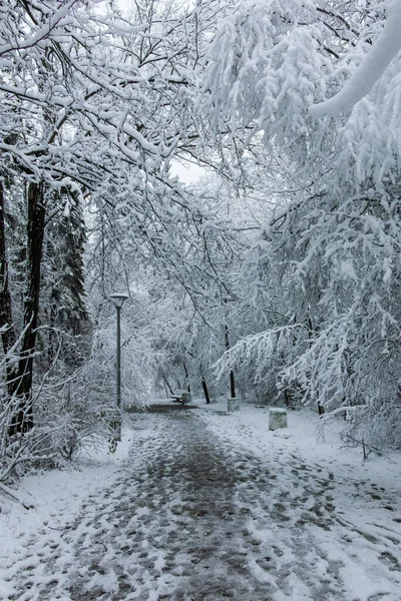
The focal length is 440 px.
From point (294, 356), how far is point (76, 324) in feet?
23.8

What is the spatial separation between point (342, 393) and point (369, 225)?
290 cm

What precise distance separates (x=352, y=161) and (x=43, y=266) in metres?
11.0

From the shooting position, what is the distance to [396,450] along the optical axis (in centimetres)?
851

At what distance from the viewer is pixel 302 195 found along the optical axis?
18.1 feet

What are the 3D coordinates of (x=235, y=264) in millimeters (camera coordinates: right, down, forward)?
(537, -552, 6773)

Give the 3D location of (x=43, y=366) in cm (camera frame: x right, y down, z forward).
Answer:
(-376, 157, 1045)

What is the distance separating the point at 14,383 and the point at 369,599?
5.80 metres

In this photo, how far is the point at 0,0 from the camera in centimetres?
395

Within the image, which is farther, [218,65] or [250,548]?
[250,548]

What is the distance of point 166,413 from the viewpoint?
74.2 feet

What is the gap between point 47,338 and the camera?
13594 mm

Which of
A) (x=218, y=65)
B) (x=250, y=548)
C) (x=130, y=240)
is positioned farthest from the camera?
(x=130, y=240)

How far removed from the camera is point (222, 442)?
11766mm

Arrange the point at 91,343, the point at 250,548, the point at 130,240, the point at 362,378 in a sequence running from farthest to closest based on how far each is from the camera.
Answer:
the point at 91,343 → the point at 130,240 → the point at 362,378 → the point at 250,548

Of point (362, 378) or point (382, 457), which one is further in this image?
point (382, 457)

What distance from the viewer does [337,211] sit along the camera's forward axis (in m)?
4.71

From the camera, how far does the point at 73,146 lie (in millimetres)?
5953

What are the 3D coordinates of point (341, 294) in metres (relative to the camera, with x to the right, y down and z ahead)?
(1.75, -0.07, 5.43)

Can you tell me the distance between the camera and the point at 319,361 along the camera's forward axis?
6.75 meters

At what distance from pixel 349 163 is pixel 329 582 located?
12.3 ft

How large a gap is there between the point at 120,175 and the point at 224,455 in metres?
6.53
